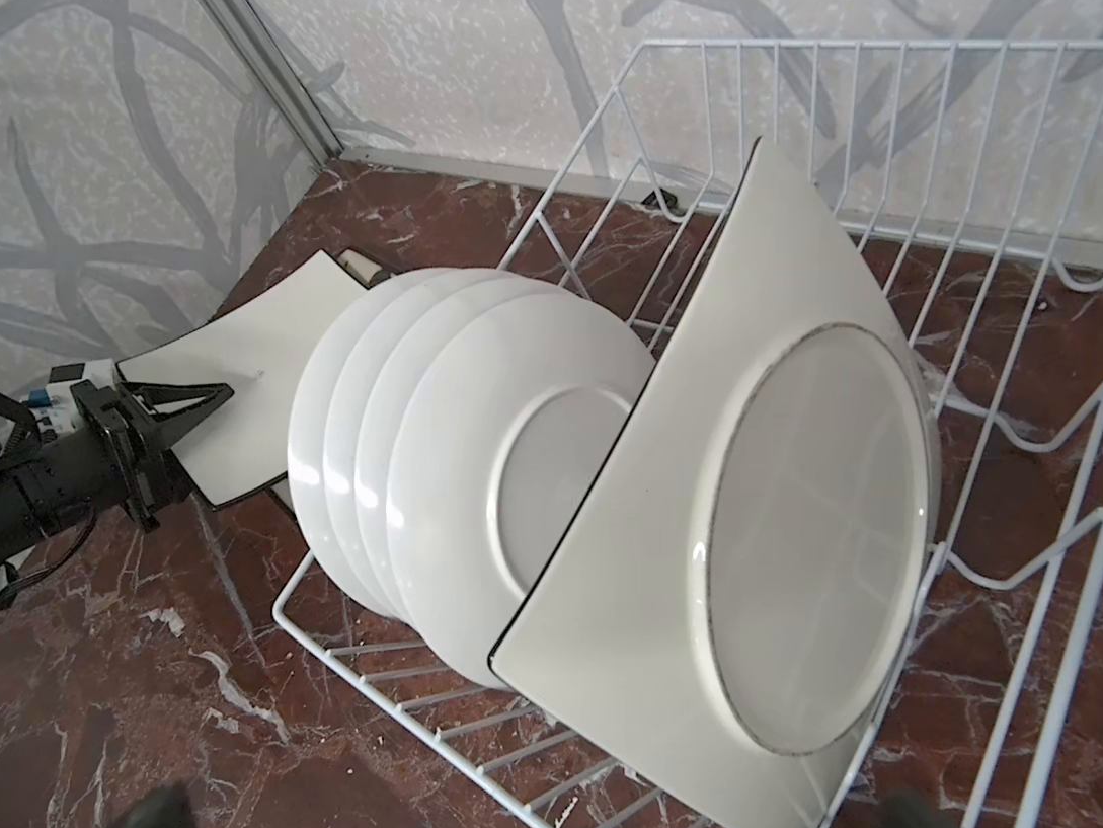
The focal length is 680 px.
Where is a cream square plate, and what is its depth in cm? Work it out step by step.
Pixel: (784, 500)
Edge pixels: (636, 772), (887, 301)
Apparent span = sqrt((887 - 636)^2 + (772 - 301)^2) = 534 px
Real span ≈ 20.6 cm
Depth = focal length * real span / apparent span = 680 * 20.6 / 534 = 26.2 cm
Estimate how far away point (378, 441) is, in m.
0.325
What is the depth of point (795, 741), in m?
0.264
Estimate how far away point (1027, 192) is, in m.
0.440
